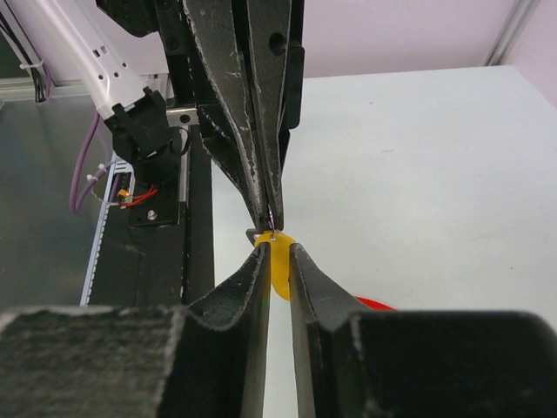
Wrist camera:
Robot, how far are your fingertips from the yellow key @ (279, 241) (millimetres)? A rough figure will do. Answer: 7
